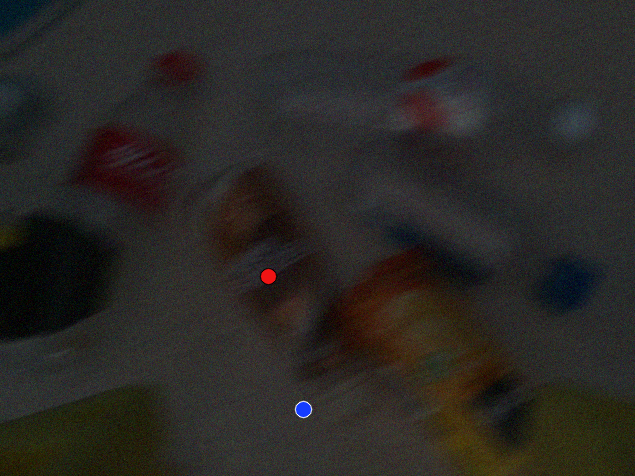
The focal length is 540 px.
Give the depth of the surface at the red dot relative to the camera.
0.310 meters

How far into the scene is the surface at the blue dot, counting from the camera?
0.334 meters

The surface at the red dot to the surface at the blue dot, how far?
0.089 meters

